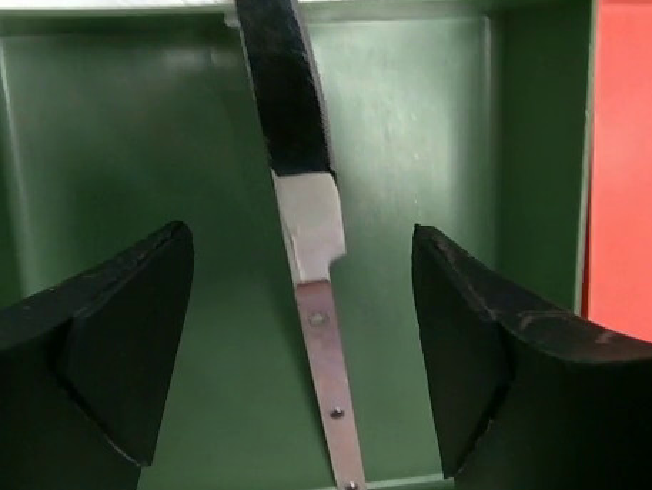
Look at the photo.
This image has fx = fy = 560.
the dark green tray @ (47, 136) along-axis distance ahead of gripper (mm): 52
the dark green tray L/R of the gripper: left
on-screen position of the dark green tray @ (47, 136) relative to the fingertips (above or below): above
